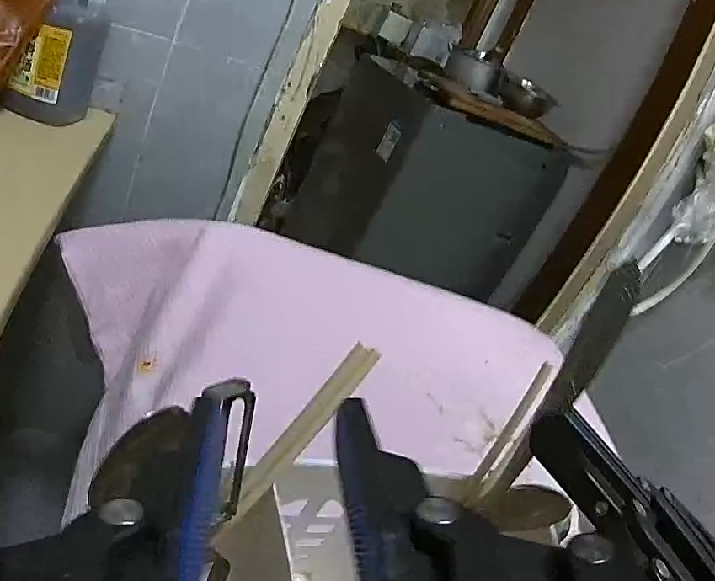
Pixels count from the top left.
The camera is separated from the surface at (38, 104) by 19.4 in.
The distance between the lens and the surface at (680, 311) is 35.9 in.
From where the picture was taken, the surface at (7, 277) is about 12.4 in away.
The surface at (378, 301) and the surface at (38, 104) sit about 17.7 in from each other.
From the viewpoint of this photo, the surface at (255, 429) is 13.0 in away.
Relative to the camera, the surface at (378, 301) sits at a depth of 19.6 in.
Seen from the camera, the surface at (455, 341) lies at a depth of 21.1 in.
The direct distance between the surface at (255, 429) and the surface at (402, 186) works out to 37.2 in.
